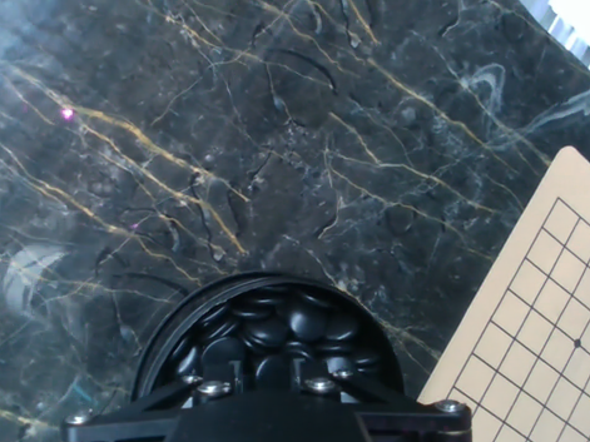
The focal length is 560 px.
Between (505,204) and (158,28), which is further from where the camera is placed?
(505,204)

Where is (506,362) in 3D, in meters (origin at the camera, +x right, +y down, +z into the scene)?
(0.134, 0.089, 0.365)

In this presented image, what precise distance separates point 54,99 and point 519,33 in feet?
0.938

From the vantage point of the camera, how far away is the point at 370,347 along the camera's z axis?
0.917 ft

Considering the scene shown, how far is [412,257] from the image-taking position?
0.343 meters

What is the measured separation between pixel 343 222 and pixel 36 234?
0.535 ft

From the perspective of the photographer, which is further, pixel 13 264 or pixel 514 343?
pixel 514 343

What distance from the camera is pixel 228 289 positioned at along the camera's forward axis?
0.855 feet

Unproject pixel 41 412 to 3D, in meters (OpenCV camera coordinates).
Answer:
(-0.122, 0.092, 0.271)

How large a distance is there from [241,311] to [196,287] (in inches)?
1.79

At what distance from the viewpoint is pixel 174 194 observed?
0.294 metres

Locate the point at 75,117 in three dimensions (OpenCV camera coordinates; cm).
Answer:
(-10.8, -5.1, 27.7)

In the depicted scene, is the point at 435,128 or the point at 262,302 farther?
the point at 435,128

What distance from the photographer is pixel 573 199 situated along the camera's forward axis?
385 millimetres

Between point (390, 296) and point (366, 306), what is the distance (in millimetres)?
16

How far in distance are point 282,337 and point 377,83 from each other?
161 millimetres

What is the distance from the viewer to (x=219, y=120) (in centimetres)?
30.2

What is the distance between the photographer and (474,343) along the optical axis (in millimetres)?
357

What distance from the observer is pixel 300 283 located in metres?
0.266

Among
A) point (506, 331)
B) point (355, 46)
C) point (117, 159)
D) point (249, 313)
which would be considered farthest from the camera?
point (506, 331)

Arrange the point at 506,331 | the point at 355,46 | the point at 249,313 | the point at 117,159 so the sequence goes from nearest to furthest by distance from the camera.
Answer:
the point at 249,313 → the point at 117,159 → the point at 355,46 → the point at 506,331

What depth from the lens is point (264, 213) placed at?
0.311 m

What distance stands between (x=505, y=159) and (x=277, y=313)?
0.191 meters
